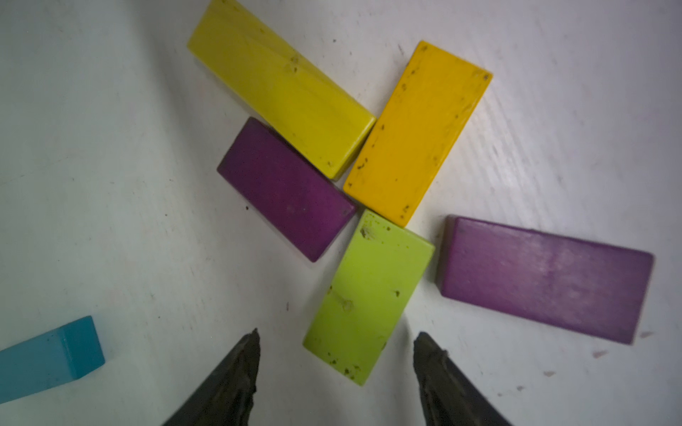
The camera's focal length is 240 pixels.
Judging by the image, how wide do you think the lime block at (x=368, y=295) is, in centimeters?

3.0 cm

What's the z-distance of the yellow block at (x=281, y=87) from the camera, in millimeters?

99 mm

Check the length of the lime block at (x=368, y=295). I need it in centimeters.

6.2 cm

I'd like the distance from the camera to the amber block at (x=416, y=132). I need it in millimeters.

89 mm

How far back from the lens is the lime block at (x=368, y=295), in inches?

3.8 in

